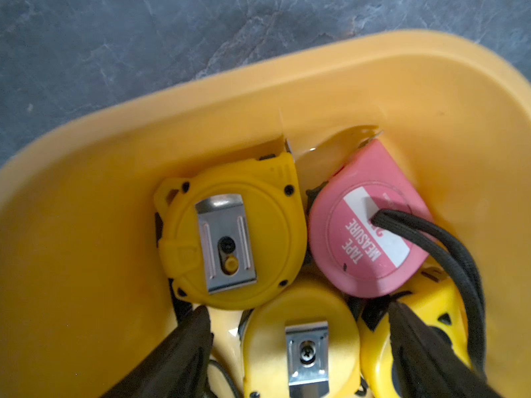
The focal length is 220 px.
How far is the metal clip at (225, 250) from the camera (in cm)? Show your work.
True size ~ 3.4 cm
Edges: (216, 195), (232, 288)
Apparent size = sqrt((232 - 216)**2 + (288 - 195)**2) = 94 px
Depth = focal length * true size / apparent size = 220 * 3.4 / 94 = 8.0 cm
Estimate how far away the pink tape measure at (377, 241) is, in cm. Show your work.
True size ~ 5.6 cm
Edges: (330, 179), (407, 280)
Apparent size = sqrt((407 - 330)**2 + (280 - 179)**2) = 127 px
Depth = focal length * true size / apparent size = 220 * 5.6 / 127 = 9.7 cm
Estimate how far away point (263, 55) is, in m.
0.11
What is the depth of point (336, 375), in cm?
9.7
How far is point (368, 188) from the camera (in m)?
0.10
